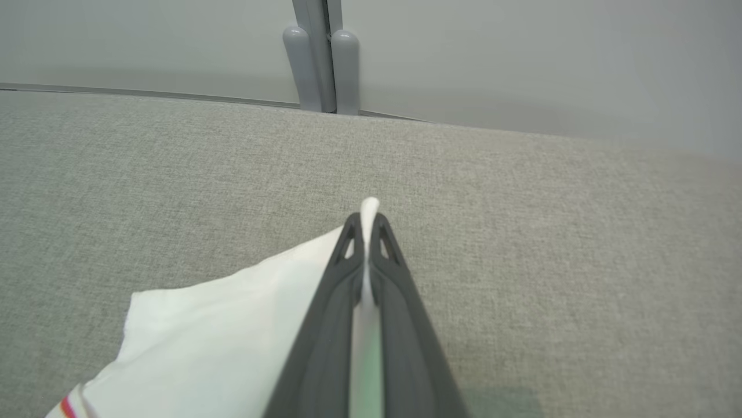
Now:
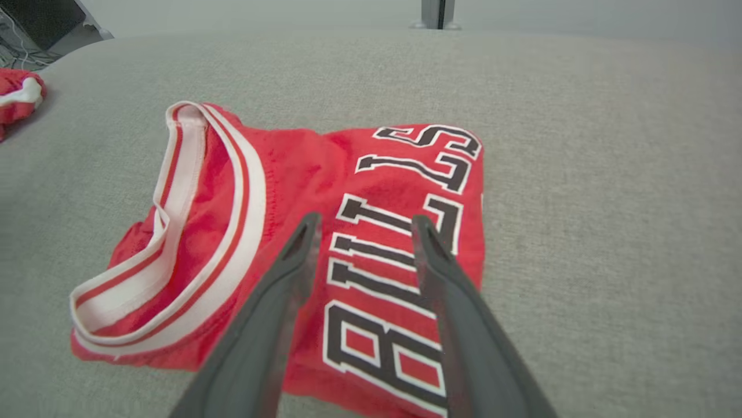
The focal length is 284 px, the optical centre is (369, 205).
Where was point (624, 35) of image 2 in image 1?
[565, 58]
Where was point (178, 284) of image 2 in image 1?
out of view
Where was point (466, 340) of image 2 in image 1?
on the gripper
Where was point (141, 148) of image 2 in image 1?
out of view
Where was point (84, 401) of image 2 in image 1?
out of view
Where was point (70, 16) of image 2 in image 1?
out of view
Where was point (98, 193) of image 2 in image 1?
out of view
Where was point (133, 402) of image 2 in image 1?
out of view
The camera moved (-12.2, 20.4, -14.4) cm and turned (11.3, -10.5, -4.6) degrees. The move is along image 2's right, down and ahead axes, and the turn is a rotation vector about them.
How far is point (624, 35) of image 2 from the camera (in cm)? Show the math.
Same point in image 1: (565, 58)
Lens distortion: too large to triangulate
Depth ~ 48.2 cm
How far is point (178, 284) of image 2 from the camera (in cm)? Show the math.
Same point in image 1: out of view, so can't triangulate
Depth ~ 15.4 cm
